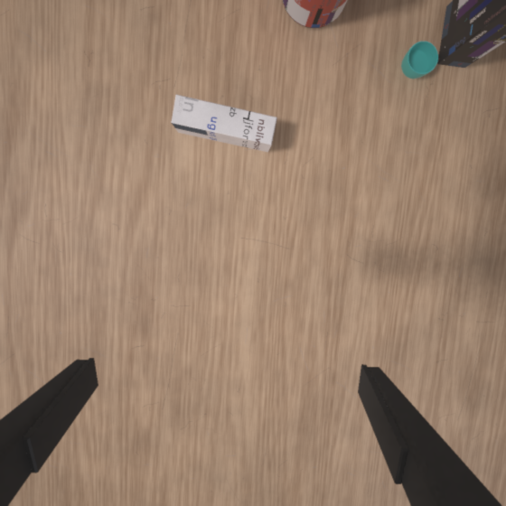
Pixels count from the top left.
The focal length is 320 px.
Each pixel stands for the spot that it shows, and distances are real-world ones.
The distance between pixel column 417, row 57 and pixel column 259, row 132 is 0.189m.
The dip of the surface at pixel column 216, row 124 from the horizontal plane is 0 degrees.
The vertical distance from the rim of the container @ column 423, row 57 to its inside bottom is 0.013m.
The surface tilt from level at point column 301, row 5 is 90 degrees.
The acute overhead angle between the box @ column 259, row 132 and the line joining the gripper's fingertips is 11 degrees.
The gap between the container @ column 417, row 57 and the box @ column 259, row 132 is 0.146m.
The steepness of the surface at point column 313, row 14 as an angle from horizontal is 90 degrees.
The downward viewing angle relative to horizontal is 83 degrees.
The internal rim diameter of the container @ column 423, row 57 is 0.029m.
